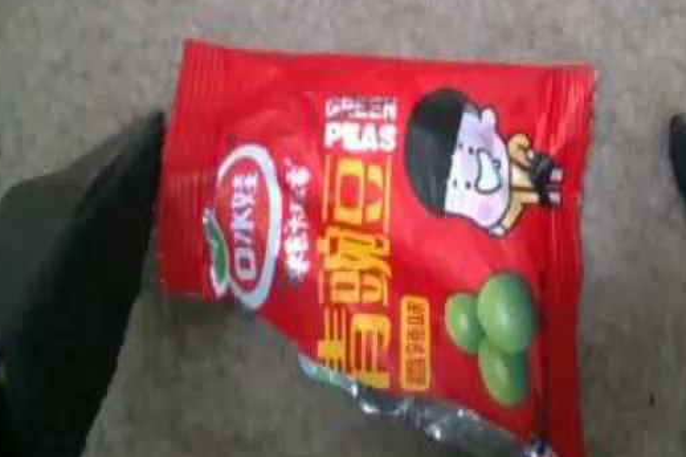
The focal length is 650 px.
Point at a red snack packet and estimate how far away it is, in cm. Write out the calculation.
Position in the image: (382, 205)
Endpoints: (157, 248), (580, 273)
Apparent size = √((580 - 157)² + (273 - 248)²) = 424 px
True size ≈ 7.8 cm
Distance from the camera = focal length · true size / apparent size = 650 · 7.8 / 424 = 12.0 cm
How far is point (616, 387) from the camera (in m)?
0.117
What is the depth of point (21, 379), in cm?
8.0
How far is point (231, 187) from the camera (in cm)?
11.9
